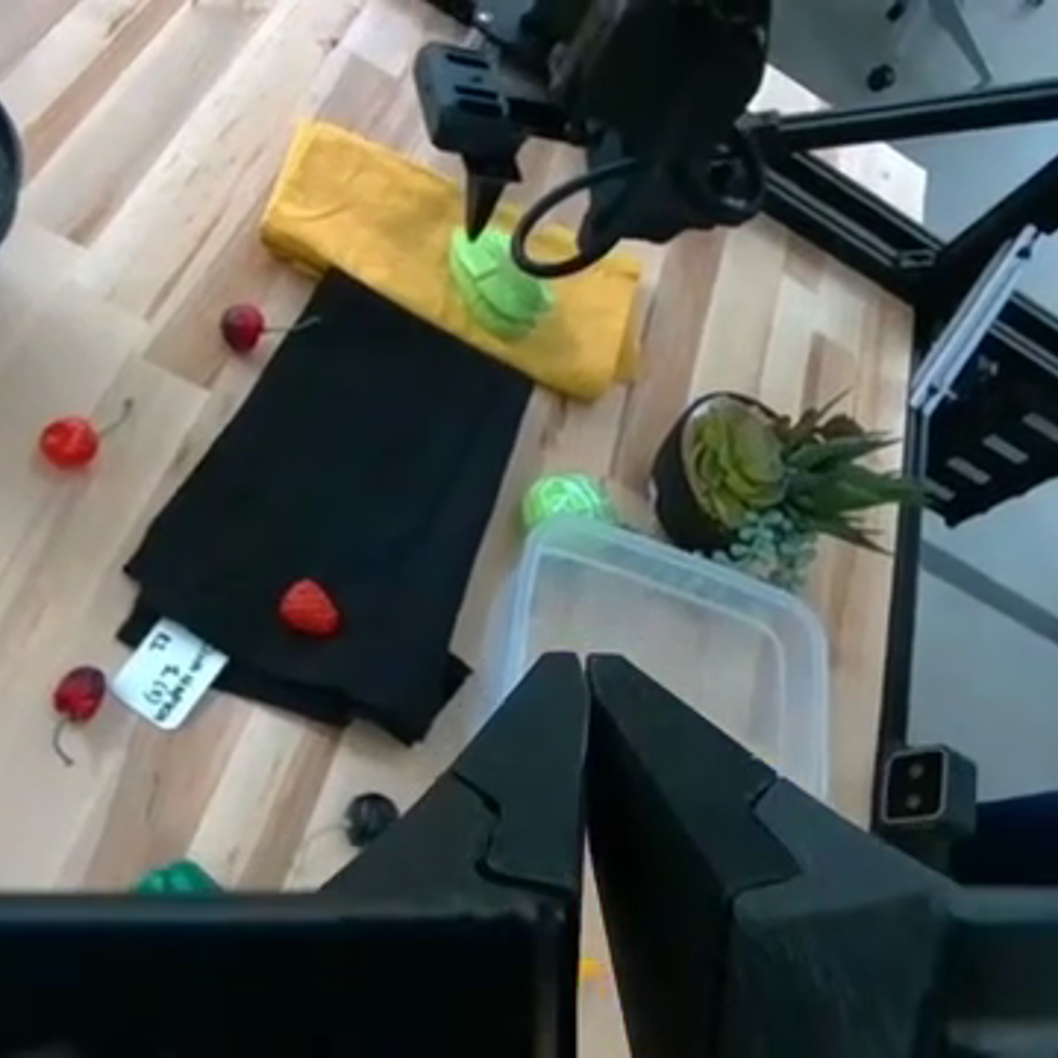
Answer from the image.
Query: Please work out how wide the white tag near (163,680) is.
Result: 3.6 cm
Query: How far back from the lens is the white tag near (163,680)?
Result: 43.1 cm
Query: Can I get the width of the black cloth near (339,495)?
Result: 14.7 cm
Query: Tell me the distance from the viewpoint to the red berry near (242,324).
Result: 50.5 cm
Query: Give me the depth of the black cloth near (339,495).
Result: 49.9 cm
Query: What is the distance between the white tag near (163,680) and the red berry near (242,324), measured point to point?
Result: 19.3 cm
